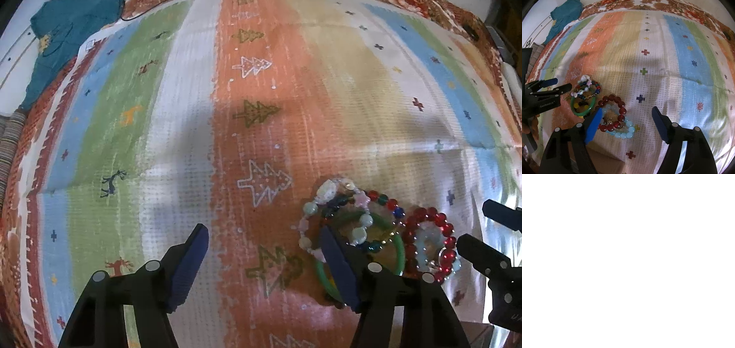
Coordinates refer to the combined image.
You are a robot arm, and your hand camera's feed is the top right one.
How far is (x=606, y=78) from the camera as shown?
183 millimetres

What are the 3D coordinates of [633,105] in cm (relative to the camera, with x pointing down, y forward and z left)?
(3.5, 15.5, -0.9)

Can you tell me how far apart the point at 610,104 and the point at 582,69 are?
0.130 m

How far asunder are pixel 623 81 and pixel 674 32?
0.845ft

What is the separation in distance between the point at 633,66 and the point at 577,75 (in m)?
0.156

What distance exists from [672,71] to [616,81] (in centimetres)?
12.7

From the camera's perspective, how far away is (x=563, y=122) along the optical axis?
15.5 centimetres

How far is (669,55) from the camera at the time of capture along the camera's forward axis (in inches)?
7.19

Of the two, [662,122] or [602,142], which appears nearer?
[662,122]

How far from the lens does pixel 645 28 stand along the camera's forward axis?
236 mm

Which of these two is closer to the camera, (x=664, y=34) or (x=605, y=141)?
(x=605, y=141)

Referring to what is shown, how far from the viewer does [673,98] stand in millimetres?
147

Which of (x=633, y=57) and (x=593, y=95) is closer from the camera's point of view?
(x=593, y=95)

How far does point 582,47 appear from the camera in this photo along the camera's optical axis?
0.793 ft

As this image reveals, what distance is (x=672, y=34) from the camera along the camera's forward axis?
216mm

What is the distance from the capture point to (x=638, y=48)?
0.656ft

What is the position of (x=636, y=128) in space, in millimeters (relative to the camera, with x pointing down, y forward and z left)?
(76, 139, -15)
